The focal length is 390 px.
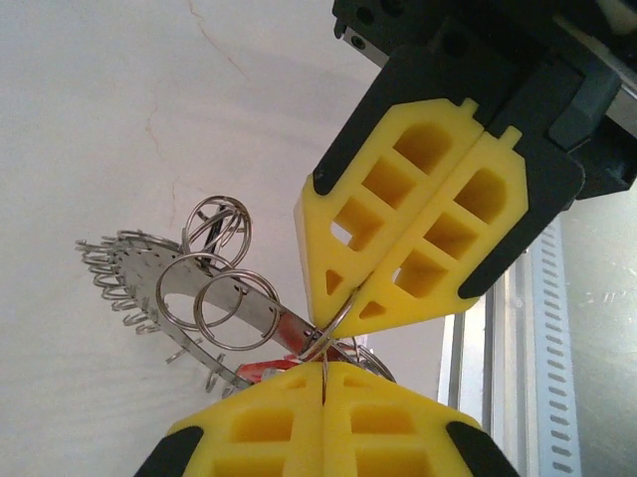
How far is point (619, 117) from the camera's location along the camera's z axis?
99 millimetres

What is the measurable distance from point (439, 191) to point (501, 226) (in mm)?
17

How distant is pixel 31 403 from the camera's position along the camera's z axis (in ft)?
0.660

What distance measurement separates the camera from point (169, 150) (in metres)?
0.288

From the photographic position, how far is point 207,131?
1.003ft

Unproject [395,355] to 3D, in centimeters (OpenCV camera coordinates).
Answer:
(5.5, 8.5, 28.1)

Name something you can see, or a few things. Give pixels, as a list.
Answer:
- keyring (324, 341)

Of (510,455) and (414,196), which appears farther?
(510,455)

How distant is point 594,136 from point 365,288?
81 millimetres

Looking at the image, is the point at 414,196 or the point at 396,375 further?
the point at 396,375

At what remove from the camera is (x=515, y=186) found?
87 millimetres

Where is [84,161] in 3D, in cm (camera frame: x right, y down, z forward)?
(-15.9, -5.2, 26.3)

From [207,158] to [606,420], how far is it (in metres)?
0.386

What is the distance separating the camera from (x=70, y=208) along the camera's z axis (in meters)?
0.248

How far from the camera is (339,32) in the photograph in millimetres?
129

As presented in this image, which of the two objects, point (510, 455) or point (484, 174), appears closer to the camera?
point (484, 174)

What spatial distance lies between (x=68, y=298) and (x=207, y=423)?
20.7cm

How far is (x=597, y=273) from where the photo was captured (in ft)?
1.283
